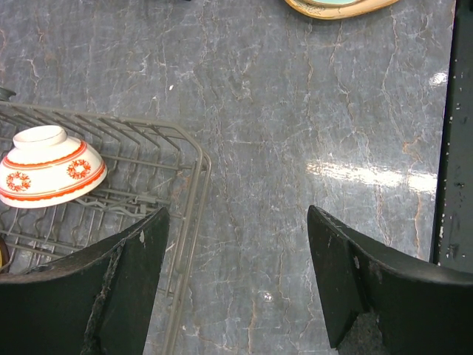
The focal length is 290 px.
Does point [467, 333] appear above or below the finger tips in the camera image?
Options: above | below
below

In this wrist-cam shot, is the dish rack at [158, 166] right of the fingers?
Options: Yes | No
No

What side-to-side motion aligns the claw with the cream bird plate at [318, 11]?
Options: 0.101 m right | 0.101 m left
0.101 m right

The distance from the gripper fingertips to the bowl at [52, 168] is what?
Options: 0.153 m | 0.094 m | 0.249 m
0.249 m

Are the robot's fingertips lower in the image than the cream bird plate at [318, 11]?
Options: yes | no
yes

